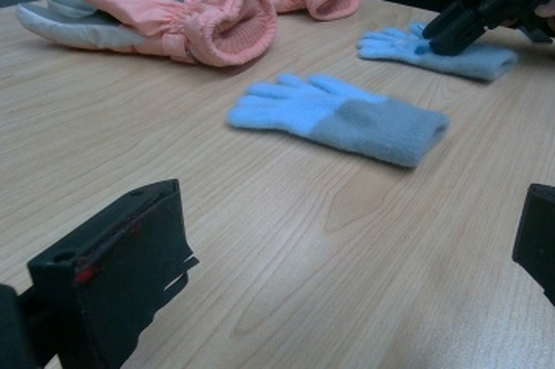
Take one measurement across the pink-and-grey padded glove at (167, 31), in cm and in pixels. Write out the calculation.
Real span ≈ 20.8 cm
Opposite edges: (30, 31), (275, 31)
Span in pixels = 275 - 30 = 245 px
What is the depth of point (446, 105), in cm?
25.0
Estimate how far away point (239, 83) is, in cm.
26.3
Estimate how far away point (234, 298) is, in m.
0.132
